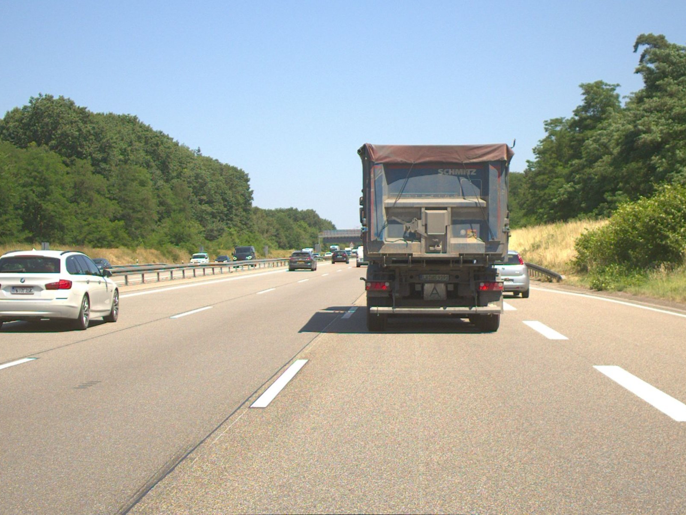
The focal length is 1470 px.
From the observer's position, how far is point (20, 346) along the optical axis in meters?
23.0

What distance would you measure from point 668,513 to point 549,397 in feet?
21.8

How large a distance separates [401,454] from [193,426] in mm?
2415

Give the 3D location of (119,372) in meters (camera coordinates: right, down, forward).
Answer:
(-2.76, 1.41, 18.17)

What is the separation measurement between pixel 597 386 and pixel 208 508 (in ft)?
27.6

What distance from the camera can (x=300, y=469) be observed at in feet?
33.5

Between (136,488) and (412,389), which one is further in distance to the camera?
(412,389)

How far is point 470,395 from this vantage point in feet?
50.7

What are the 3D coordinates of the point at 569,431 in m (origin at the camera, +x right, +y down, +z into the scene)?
(1.92, 1.46, 12.46)

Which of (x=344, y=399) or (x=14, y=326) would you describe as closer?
(x=344, y=399)

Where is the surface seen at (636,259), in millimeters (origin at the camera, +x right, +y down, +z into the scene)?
(11588, 77, 57913)

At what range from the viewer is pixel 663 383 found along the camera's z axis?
16795 mm

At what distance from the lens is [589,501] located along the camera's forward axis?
893cm

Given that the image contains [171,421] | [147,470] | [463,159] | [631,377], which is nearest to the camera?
[147,470]

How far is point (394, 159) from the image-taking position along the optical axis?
24415 millimetres

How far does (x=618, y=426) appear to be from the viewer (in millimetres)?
12748

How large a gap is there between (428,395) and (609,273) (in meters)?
44.3

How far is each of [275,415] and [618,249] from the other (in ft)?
159

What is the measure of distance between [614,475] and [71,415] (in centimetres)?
560

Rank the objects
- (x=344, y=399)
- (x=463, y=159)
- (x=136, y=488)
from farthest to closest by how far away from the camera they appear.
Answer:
(x=463, y=159) → (x=344, y=399) → (x=136, y=488)

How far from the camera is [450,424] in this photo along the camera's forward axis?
12845 mm

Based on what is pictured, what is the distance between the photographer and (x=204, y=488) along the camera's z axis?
31.2 ft

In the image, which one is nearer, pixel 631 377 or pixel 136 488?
pixel 136 488
